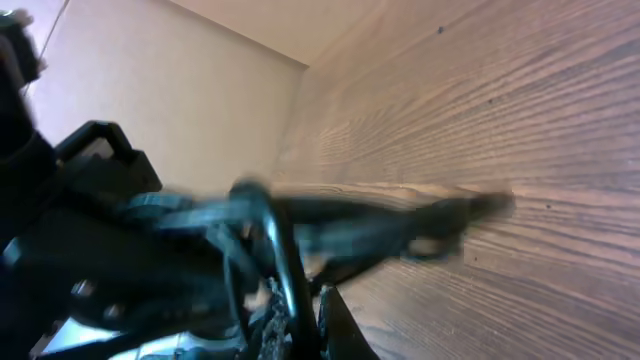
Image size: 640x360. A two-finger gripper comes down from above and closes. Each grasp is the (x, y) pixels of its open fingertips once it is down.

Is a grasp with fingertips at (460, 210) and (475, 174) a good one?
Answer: No

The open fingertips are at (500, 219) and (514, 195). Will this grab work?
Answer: Yes

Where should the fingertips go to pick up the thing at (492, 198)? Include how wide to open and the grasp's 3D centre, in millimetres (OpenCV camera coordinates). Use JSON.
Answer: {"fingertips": [[485, 216], [505, 184]], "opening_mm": 32, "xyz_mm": [153, 20, 278]}

